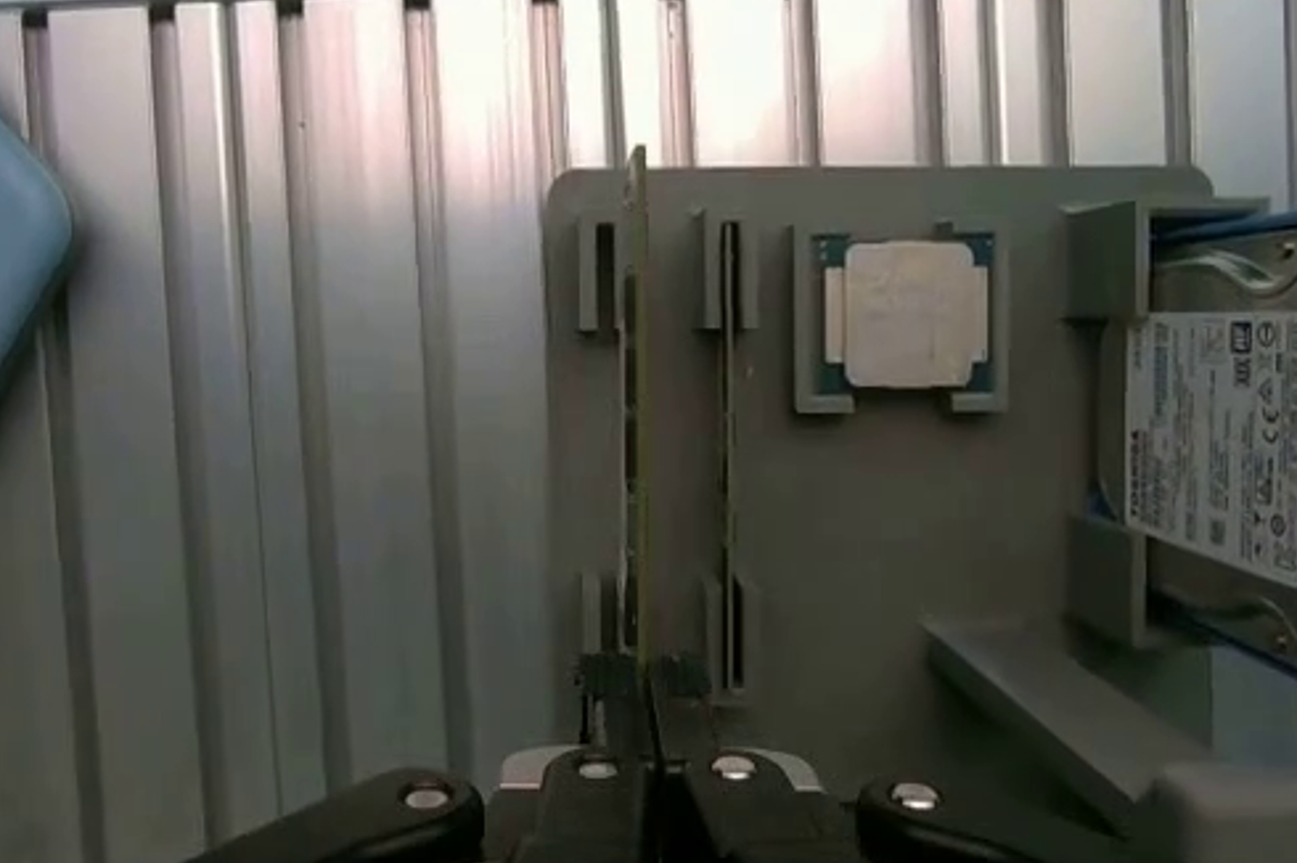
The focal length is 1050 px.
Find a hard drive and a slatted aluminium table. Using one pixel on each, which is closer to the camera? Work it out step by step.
Hard drive: at (1221, 443), depth ≈ 25.6 cm
Slatted aluminium table: at (350, 374), depth ≈ 32.9 cm
Depths: 25.6 < 32.9
Closer: hard drive
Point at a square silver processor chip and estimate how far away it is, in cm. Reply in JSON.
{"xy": [903, 311], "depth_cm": 30.8}
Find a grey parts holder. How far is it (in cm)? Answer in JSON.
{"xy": [850, 538], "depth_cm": 32.4}
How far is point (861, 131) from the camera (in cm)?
32.8
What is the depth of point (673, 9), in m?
0.332
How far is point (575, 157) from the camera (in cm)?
32.8
